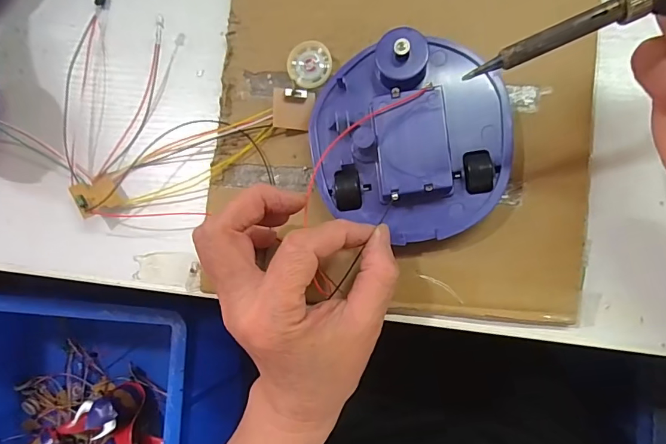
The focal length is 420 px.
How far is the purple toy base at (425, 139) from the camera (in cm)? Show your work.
Endpoints: (405, 26), (405, 245)
Actual span ≈ 12.0 cm
Span in the image = 245 − 26 = 219 px
Distance from the camera = focal length × actual span / span in the image = 420 × 12.0 / 219 = 23.0 cm
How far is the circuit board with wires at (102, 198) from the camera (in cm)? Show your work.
Endpoints: (76, 206), (125, 192)
Actual span ≈ 3.2 cm
Span in the image = √((125 − 76)² + (206 − 192)²) = 51 px
Distance from the camera = focal length × actual span / span in the image = 420 × 3.2 / 51 = 26.4 cm
